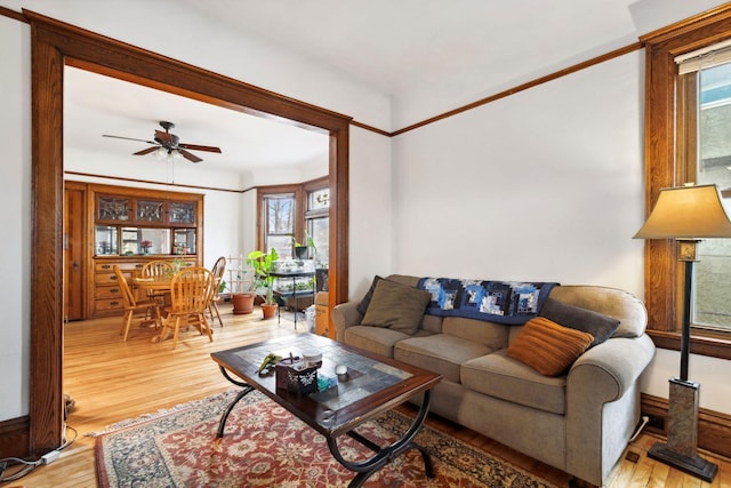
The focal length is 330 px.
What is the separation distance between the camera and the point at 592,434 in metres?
1.50

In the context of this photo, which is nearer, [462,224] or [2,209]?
[2,209]

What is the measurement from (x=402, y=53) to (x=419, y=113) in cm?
78

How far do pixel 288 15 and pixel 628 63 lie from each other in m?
2.38

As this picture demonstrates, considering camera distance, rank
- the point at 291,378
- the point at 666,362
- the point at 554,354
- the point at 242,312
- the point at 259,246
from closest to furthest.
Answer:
the point at 291,378
the point at 554,354
the point at 666,362
the point at 242,312
the point at 259,246

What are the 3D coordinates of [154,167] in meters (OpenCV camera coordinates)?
(-3.78, -1.37, 5.94)

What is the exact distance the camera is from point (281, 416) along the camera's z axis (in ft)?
7.36

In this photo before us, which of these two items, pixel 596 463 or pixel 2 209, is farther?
pixel 2 209

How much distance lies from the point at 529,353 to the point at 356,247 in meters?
1.98

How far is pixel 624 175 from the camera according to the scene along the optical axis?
7.40 feet

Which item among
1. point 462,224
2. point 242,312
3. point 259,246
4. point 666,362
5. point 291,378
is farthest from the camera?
point 259,246

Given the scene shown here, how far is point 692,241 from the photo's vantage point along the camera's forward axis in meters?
1.72

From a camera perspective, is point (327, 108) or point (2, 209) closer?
point (2, 209)

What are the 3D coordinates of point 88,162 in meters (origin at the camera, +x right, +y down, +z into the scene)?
(-4.42, -1.29, 5.29)

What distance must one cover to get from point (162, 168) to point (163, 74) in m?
4.38

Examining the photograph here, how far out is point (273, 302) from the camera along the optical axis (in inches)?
235

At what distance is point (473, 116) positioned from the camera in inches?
122

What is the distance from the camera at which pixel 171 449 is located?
6.09ft

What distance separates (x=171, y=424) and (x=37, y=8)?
8.37ft

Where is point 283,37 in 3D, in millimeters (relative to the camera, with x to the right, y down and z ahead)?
(-652, -1651, 2646)

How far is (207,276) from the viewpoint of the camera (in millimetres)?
4070

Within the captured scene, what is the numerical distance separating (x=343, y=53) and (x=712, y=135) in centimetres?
263

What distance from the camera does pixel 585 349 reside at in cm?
172
